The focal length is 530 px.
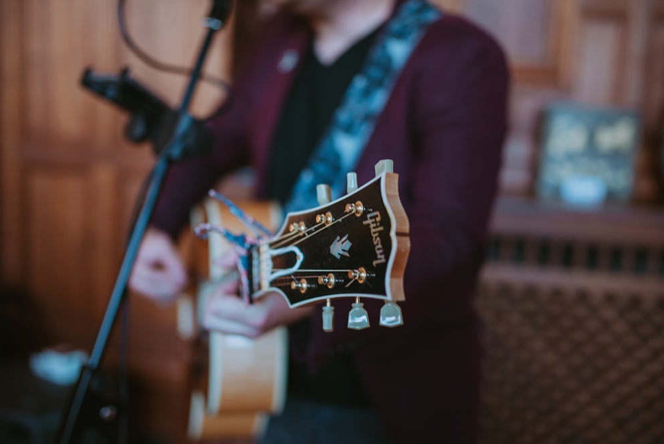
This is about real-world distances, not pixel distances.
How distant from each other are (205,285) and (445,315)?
551mm

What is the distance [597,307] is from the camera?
1.72 m

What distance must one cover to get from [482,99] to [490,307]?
118cm

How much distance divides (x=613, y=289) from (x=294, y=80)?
129 centimetres

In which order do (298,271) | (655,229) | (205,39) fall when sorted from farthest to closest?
(655,229) → (205,39) → (298,271)

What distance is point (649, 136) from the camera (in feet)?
6.11

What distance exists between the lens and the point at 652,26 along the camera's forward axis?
5.91 feet

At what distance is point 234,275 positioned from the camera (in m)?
0.71

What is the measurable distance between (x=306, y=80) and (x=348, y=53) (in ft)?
0.37

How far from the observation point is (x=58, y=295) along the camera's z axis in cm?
223

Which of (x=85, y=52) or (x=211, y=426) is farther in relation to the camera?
(x=85, y=52)

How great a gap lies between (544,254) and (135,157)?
1.54 metres

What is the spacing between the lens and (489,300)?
180 centimetres

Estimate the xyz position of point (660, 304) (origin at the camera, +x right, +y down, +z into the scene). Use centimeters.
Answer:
(104, 26, 169)

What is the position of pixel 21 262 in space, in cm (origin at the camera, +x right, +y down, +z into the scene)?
(-135, 18, 229)

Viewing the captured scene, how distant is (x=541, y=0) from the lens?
1.82 metres

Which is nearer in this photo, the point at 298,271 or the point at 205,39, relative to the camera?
the point at 298,271

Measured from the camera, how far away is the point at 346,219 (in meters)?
0.46

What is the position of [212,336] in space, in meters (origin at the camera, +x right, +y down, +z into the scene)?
(-0.23, 0.22, 1.02)

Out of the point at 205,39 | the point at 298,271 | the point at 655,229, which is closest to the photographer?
the point at 298,271

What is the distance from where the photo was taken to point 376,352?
2.65 ft

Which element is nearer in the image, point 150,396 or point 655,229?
point 655,229

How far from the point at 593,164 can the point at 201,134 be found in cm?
148
